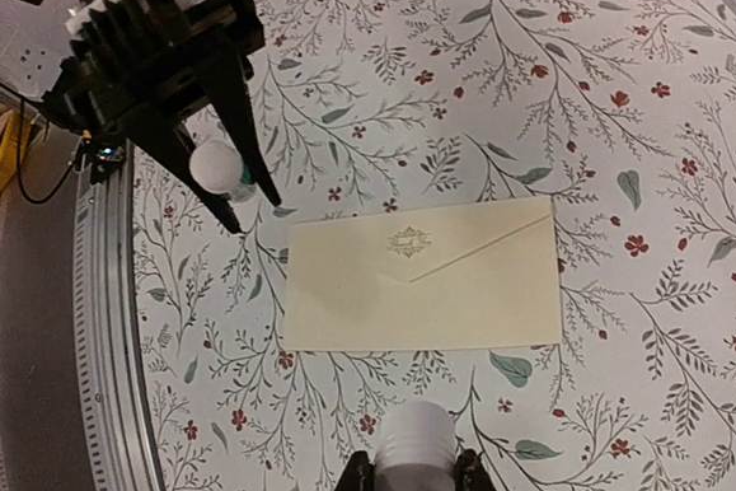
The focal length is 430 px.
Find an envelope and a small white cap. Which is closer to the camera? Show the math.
Envelope: at (455, 276), depth ≈ 31.7 cm
Small white cap: at (216, 164), depth ≈ 14.9 cm
Compare the depths: 14.9 < 31.7
Closer: small white cap
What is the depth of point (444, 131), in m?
0.356
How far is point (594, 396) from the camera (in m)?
0.263
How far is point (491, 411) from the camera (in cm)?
28.1
